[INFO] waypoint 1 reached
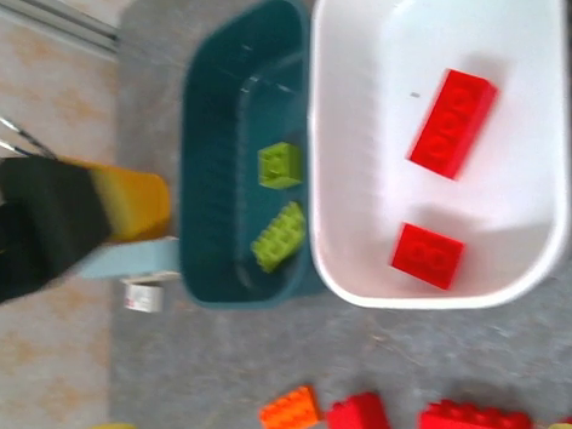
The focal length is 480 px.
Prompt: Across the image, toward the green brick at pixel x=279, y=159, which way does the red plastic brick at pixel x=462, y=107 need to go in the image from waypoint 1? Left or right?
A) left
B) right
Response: A

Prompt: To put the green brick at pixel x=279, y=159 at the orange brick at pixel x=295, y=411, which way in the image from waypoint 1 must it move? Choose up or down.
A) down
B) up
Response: A

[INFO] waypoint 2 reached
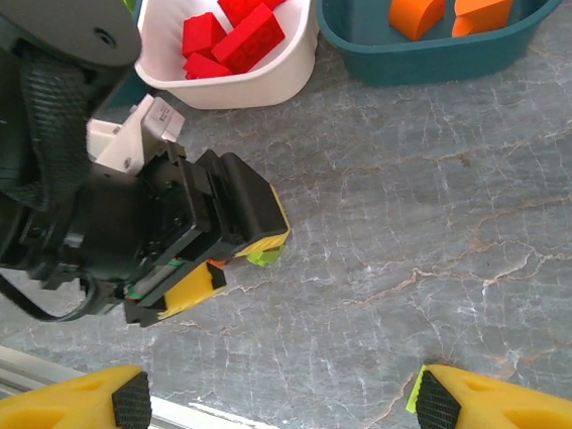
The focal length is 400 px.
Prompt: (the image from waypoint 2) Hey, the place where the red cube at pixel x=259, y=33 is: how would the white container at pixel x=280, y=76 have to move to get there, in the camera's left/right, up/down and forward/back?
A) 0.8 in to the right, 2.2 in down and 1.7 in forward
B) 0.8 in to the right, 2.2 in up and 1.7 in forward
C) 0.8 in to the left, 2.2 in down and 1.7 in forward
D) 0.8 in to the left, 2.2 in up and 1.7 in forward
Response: D

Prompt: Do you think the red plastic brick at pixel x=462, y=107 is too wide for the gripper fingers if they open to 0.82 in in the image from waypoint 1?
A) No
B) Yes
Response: B

